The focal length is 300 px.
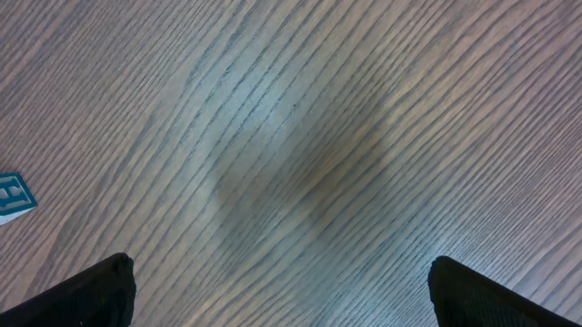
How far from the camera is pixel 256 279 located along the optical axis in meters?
0.22

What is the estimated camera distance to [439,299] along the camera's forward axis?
0.09 metres

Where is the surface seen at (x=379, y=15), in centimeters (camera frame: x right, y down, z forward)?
(6.3, -10.1, 20.3)

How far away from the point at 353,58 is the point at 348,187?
0.300ft

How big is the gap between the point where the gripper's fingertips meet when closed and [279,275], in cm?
13.9

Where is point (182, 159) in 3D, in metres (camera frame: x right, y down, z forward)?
(-0.078, -0.002, 0.216)

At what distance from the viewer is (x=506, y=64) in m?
0.20

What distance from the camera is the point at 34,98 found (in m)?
0.21

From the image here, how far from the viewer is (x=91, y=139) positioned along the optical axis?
0.22 m

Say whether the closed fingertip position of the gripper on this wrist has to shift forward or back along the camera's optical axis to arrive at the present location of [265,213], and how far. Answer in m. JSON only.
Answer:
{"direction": "forward", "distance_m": 0.124}

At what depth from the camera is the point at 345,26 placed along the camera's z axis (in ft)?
0.67

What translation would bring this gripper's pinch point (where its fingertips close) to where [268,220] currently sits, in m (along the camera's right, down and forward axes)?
(-0.014, 0.008, 0.124)

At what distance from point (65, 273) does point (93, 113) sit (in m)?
0.13

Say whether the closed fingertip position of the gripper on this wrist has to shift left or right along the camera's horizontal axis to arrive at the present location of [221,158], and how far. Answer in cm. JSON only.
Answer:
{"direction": "left", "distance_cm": 4.9}

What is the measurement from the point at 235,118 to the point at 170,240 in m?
0.10

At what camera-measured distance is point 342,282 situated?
223 mm

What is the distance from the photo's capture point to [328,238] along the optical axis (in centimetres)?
22.0

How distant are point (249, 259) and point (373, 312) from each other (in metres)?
0.10

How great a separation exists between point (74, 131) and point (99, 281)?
0.18 metres

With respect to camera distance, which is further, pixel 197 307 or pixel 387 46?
pixel 197 307

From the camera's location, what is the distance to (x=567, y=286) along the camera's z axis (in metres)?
0.22

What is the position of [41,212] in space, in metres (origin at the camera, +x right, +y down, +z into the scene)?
(-0.188, 0.038, 0.223)

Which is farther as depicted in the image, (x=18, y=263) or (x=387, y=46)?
(x=18, y=263)

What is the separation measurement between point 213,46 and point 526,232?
0.27 metres
